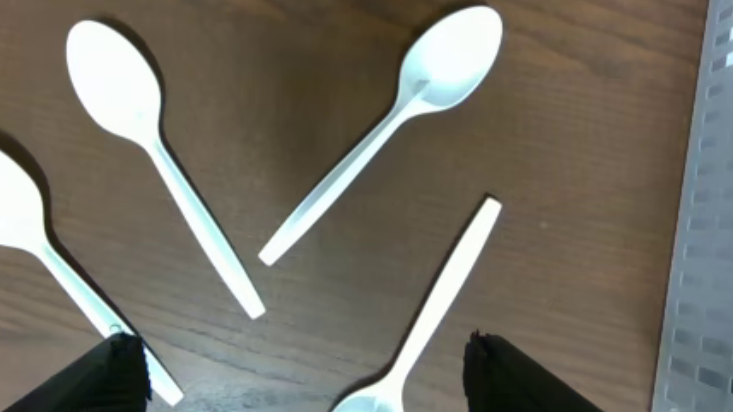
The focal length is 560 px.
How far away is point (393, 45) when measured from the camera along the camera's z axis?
288mm

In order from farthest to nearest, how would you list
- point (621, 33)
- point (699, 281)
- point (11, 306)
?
point (621, 33) → point (699, 281) → point (11, 306)

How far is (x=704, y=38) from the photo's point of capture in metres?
0.31

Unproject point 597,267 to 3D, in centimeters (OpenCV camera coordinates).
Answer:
(11.5, 3.0, 29.7)

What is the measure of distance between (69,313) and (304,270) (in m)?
0.12

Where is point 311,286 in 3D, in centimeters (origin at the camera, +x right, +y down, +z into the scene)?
(-2.8, 4.0, 27.8)

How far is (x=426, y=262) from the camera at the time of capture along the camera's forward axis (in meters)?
0.29

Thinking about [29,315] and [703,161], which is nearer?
[29,315]

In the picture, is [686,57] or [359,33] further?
[686,57]

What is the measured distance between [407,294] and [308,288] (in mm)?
49

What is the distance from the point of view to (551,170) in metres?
0.30

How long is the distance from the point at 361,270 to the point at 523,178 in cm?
9.6

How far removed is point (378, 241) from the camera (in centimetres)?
28.3

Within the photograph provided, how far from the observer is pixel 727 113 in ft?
0.94

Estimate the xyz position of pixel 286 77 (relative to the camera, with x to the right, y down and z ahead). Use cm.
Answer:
(-4.2, -6.6, 28.0)

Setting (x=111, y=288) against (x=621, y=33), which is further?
(x=621, y=33)

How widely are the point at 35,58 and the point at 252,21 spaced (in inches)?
4.50

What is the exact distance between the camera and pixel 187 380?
0.880 feet

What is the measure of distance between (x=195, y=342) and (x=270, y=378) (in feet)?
0.13

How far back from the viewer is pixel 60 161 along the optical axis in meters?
0.26

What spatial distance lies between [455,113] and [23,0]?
23.4cm

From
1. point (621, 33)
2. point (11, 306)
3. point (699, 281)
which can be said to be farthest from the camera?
point (621, 33)

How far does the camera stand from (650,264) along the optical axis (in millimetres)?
301
